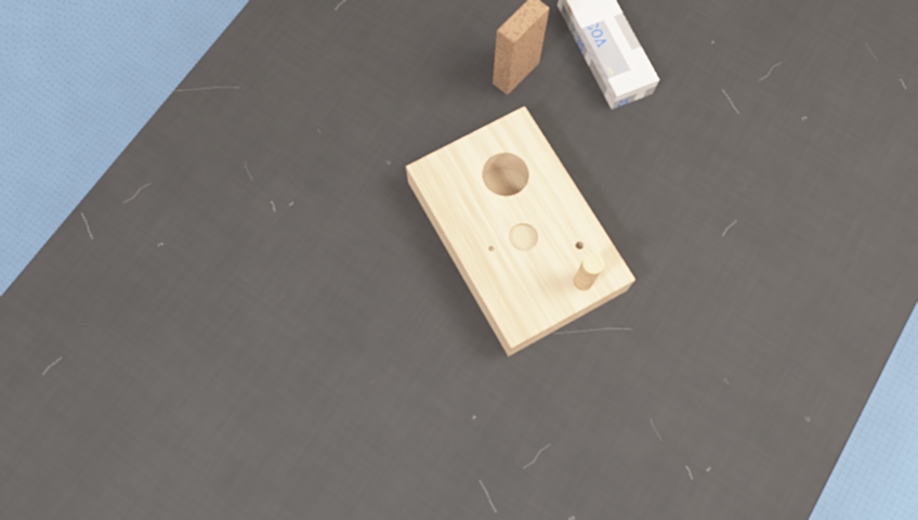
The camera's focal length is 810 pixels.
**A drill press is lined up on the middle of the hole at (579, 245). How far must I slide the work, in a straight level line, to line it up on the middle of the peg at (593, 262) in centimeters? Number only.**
2.8

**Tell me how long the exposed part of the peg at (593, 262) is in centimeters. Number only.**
4.8

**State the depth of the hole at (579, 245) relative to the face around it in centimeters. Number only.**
0.8

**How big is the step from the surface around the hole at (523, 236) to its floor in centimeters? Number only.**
0.5

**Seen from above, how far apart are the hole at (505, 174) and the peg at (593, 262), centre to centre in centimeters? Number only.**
10.2

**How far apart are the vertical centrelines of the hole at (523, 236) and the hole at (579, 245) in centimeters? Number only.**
4.2

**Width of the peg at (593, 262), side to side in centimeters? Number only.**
1.5

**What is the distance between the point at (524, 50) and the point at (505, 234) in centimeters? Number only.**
14.8

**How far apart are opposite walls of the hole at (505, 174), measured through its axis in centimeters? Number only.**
3.7

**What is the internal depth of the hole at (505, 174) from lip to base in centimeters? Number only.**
3.2

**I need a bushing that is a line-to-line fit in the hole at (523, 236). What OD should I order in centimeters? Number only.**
2.2

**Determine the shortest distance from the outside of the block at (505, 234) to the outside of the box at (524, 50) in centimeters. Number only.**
2.9

